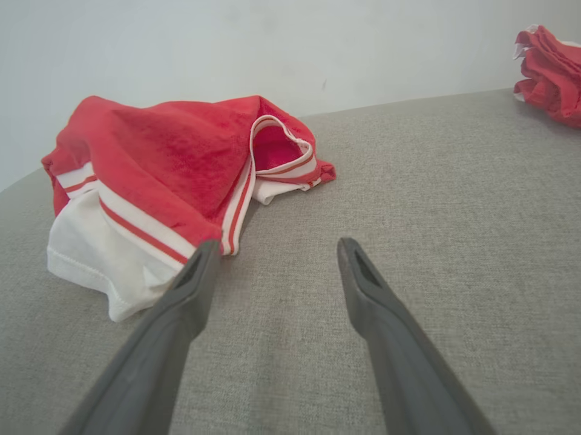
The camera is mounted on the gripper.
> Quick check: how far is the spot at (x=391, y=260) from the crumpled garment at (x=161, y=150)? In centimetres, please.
Looks like 15.2 cm.
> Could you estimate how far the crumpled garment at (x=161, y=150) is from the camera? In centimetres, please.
17.7 cm or so.
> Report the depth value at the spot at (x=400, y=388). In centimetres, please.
The spot at (x=400, y=388) sits about 5.9 cm away.
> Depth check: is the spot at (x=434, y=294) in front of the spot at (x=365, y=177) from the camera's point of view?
Yes
